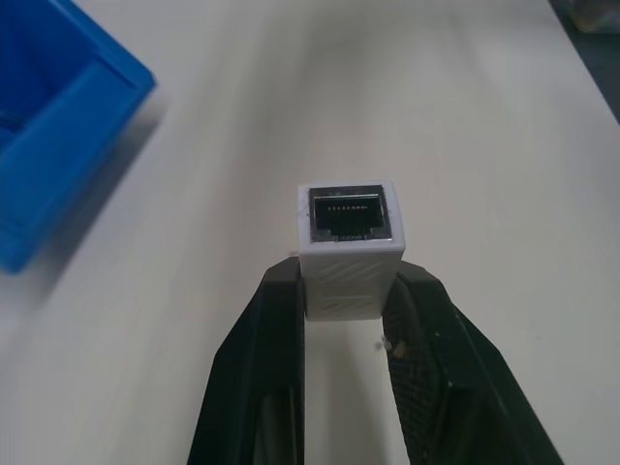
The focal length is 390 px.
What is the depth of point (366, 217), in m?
0.078
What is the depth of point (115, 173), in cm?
20.5
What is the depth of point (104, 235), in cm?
18.0
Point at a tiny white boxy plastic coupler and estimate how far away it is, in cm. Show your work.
Location: (349, 248)
Edge pixels: (299, 254), (405, 248)
Apparent span = √((405 − 299)² + (254 − 248)²) = 106 px
Actual span ≈ 2.1 cm
Depth = focal length × actual span ÷ apparent span = 390 × 2.1 ÷ 106 = 7.7 cm
